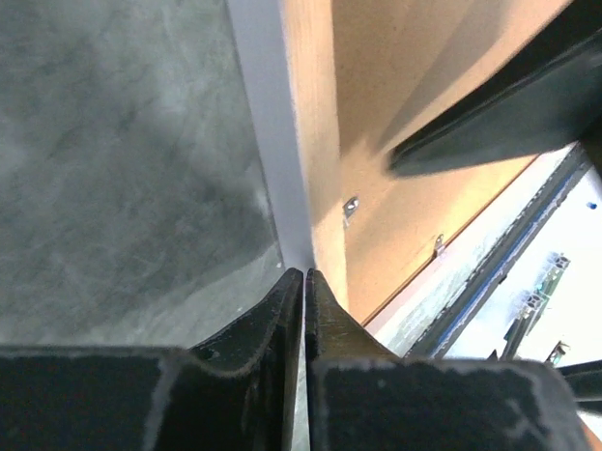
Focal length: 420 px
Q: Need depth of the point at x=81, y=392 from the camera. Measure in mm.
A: 32
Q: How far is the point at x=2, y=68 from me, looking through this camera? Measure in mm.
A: 78
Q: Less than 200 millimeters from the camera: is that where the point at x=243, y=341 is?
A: yes
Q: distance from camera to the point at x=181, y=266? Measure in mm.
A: 132
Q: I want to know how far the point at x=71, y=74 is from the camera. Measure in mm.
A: 86
